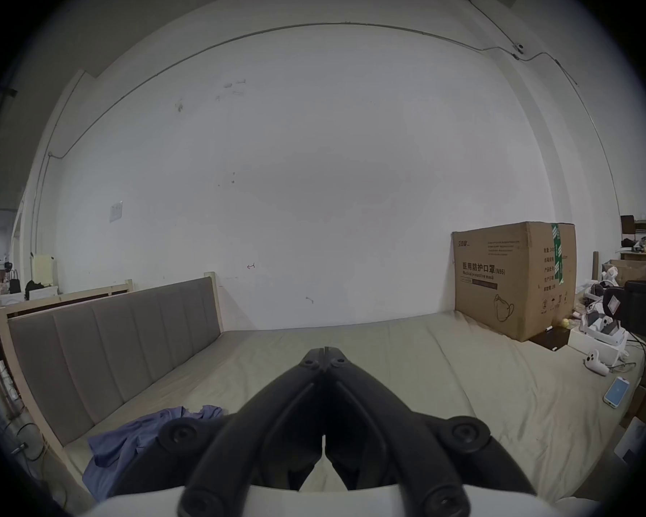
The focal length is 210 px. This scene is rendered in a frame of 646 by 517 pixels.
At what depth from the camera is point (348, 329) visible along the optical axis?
105.8cm

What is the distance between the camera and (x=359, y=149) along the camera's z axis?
116.2 centimetres

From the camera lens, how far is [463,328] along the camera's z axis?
832 mm

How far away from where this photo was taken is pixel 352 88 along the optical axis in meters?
1.151

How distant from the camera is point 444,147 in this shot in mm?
1137

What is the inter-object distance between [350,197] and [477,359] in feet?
3.377

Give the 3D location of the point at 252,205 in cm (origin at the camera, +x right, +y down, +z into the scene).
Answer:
(-42.7, -32.1, 118.4)

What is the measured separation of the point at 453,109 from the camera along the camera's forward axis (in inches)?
43.92

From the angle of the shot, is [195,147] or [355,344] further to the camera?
[195,147]

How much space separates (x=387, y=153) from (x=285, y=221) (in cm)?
77.1

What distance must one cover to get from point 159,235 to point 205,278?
605mm

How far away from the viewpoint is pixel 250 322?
1.193 metres

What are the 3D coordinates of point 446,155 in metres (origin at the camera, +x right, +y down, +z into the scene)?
(0.845, -0.713, 1.138)

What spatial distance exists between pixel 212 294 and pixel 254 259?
341mm

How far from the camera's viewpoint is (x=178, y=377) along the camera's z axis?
1.934 feet

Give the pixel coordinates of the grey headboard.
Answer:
(116, 343)

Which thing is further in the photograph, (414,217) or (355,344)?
(414,217)

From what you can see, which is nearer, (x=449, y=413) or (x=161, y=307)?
(x=449, y=413)
